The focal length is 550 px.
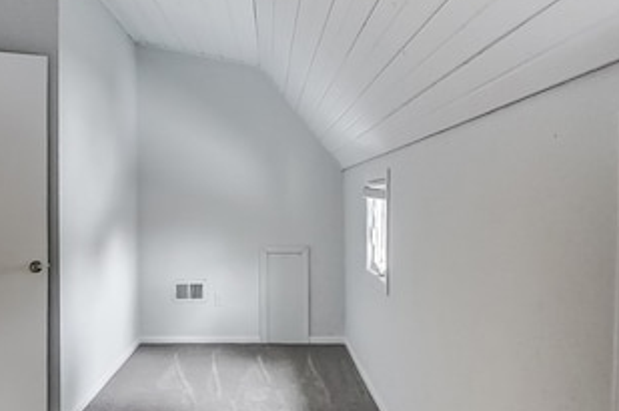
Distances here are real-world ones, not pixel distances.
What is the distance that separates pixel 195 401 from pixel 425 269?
1738 mm

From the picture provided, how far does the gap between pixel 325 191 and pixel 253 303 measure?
1146mm

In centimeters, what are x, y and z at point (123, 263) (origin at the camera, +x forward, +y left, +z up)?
(406, 143, -44)

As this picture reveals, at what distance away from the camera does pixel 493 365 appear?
174cm

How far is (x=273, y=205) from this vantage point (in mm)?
4741

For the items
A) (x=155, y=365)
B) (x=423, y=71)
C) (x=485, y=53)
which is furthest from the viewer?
(x=155, y=365)

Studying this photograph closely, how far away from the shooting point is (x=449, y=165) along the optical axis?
7.05 ft

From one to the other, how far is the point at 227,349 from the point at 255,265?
0.74 metres

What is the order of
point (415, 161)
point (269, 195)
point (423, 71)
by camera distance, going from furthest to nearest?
1. point (269, 195)
2. point (415, 161)
3. point (423, 71)

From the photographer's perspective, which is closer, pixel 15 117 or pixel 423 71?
pixel 423 71

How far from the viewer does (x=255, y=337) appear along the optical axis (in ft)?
15.4

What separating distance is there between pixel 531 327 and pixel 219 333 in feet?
11.6

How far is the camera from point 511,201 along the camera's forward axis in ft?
5.33

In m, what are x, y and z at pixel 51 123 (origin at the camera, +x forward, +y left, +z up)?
(2.76, 1.37, 0.43)

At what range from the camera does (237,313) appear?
4.70 meters

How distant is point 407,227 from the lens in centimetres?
271

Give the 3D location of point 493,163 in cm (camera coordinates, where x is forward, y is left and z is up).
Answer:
(176, -55, 13)

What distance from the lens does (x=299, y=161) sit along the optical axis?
15.6 feet

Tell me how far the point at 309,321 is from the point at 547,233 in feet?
11.5

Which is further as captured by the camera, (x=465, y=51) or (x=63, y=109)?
(x=63, y=109)

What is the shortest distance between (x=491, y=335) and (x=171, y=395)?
2.31 m

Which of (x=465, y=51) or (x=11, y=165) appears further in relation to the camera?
(x=11, y=165)

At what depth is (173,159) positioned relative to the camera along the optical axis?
4.60 meters
